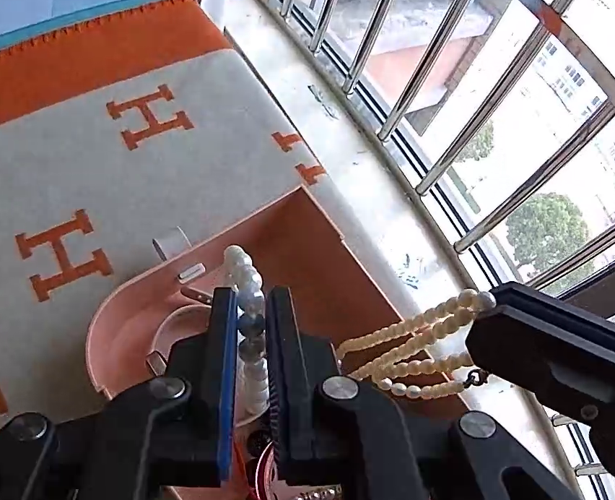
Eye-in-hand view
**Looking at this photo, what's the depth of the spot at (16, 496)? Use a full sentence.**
The range from the camera to the spot at (16, 496) is 49 mm.

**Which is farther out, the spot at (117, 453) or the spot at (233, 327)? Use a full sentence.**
Depth comparison of the spot at (117, 453) and the spot at (233, 327): the farther is the spot at (233, 327).

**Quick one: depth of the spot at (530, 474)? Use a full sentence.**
The estimated depth of the spot at (530, 474) from the camera is 62 mm.

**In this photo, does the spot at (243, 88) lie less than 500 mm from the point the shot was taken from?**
yes

